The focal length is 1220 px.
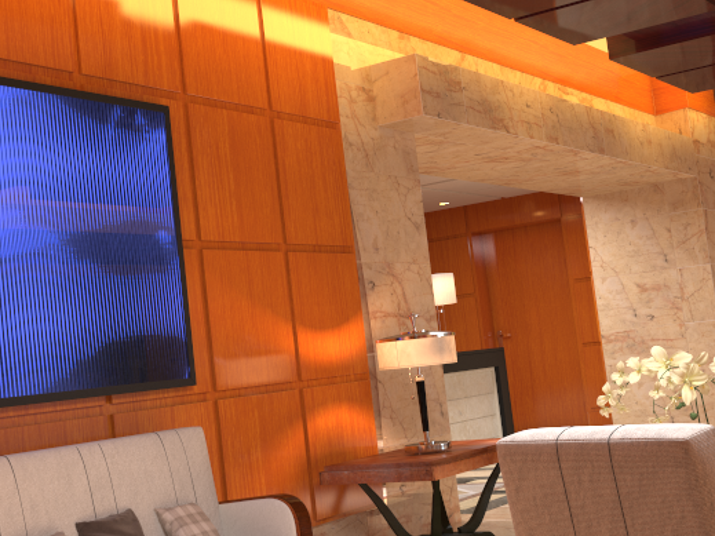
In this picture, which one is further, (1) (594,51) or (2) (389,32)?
(1) (594,51)

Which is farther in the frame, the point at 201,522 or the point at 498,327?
the point at 498,327

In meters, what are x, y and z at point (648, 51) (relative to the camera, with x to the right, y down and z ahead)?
(2.23, -1.67, 9.55)

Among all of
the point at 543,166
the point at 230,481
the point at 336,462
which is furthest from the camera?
the point at 543,166

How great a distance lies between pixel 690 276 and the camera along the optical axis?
1344cm

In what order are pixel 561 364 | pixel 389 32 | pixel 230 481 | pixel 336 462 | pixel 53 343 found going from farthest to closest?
pixel 561 364
pixel 389 32
pixel 336 462
pixel 230 481
pixel 53 343

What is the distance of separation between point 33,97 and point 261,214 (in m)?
1.82

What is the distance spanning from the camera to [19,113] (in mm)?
5377

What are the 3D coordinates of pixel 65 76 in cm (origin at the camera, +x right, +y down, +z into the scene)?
(-140, -92, 576)

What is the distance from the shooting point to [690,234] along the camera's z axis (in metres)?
13.4

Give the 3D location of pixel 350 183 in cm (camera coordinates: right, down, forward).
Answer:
(-5, -55, 793)

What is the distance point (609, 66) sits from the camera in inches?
494

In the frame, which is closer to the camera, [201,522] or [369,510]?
[201,522]

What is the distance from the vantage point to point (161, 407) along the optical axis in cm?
604

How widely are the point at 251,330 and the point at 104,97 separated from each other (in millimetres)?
1597

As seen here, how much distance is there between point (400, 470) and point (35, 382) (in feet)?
7.10

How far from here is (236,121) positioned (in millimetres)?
6869

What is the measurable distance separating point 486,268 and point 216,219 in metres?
10.2

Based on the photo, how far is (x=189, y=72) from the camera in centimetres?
656

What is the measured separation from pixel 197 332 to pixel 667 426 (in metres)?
4.00

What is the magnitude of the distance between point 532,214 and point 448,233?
4.00 feet

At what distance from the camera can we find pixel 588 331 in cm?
1541

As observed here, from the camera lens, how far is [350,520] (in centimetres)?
740
